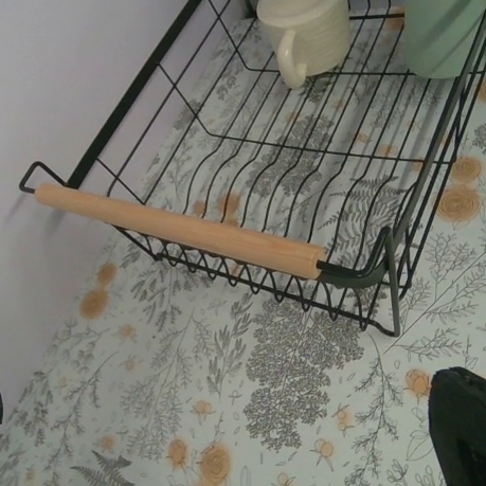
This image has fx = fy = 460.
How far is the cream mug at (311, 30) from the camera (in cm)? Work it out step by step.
Real size ≈ 9.8 cm
Opposite edges: (266, 35), (349, 27)
Size in pixels = √((349 − 266)² + (35 − 27)²) = 83 px
Distance from the camera = focal length × real size / size in pixels = 460 × 9.8 / 83 = 54.3 cm
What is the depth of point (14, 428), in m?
0.515
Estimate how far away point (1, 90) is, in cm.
45.1
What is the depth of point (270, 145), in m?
0.569
